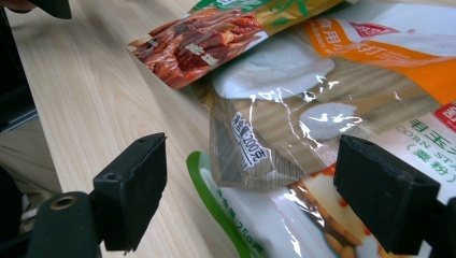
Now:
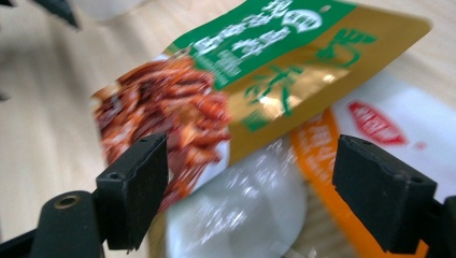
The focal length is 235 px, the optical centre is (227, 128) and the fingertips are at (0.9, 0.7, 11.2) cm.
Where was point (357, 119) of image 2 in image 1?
[359, 30]
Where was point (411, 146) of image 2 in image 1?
[404, 33]
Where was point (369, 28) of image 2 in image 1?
out of view
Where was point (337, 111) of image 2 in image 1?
[341, 24]
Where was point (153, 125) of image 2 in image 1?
[194, 39]
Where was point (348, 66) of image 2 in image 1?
out of view
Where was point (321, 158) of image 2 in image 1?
[335, 48]
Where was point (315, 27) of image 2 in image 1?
out of view
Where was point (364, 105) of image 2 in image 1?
[361, 24]
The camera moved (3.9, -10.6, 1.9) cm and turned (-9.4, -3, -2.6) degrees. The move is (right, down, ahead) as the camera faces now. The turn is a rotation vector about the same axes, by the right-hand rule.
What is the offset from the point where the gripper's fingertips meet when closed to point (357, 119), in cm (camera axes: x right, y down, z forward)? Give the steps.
In image 1: (359, 30)
Lens distortion: small
With the camera's turn undone = (359, 30) rotated by (9.4, 3, 2.6) degrees = (394, -16)
Parallax in y = -16 - 119 = -135 px
Pixels from centre = -16 - 128 = -144 px
Depth = (focal length * move down - pixels from centre * move ahead) / parallax = (235 * (-10.6) - (-144) * 1.9) / (-135) = (-2491 - (-273.6)) / (-135) = -2217.4 / (-135) = 16.4 cm
Right of the camera = (x - centre x) * depth / focal length = (357 - 227) * 16.4 / 235 = 9.1 cm
Down from the camera = (y - centre y) * depth / focal length = (119 - 128) * 16.4 / 235 = -0.6 cm
Offset = (right, down, depth) - fingertips = (9.1, -0.6, 16.4) - (0.9, 0.7, 11.2) = (8.2, -1.3, 5.2) cm
Between the fingers? no
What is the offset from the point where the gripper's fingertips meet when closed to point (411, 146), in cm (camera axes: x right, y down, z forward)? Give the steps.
In image 1: (404, 33)
Lens distortion: small
With the camera's turn undone = (404, 33) rotated by (9.4, 3, 2.6) degrees = (446, -11)
Parallax in y = -11 - 146 = -157 px
Pixels from centre = -11 - 128 = -139 px
Depth = (focal length * move down - pixels from centre * move ahead) / parallax = (235 * (-10.6) - (-139) * 1.9) / (-157) = (-2491 - (-264.1)) / (-157) = -2226.9 / (-157) = 14.2 cm
Right of the camera = (x - centre x) * depth / focal length = (411 - 227) * 14.2 / 235 = 11.1 cm
Down from the camera = (y - centre y) * depth / focal length = (146 - 128) * 14.2 / 235 = 1.1 cm
Offset = (right, down, depth) - fingertips = (11.1, 1.1, 14.2) - (0.9, 0.7, 11.2) = (10.2, 0.4, 3.0) cm
Between the fingers? no
